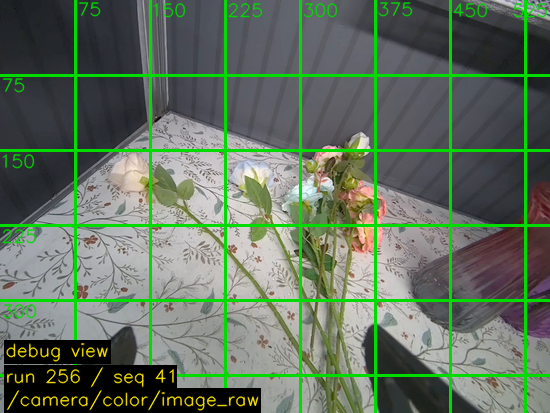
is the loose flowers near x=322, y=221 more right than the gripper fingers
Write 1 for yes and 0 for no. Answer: 1
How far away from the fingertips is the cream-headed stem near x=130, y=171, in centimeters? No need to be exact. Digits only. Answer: 36
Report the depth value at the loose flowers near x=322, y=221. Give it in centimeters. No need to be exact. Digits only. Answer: 37
